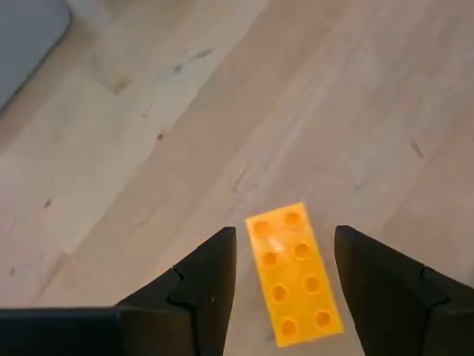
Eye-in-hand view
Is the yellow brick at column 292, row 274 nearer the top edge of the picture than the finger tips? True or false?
False.
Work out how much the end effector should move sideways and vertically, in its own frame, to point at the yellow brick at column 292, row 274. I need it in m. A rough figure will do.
It's 0.01 metres right and 0.04 metres down.
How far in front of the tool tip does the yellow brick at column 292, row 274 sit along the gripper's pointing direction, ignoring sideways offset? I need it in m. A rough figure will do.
Around 0.03 metres to go.
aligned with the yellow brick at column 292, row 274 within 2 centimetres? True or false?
False
